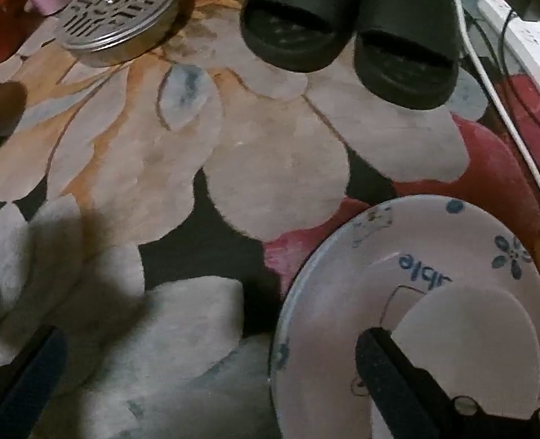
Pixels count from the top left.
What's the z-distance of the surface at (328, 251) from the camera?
17.6 centimetres
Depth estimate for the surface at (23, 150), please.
27.2 centimetres
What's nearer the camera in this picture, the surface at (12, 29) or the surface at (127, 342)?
The surface at (127, 342)
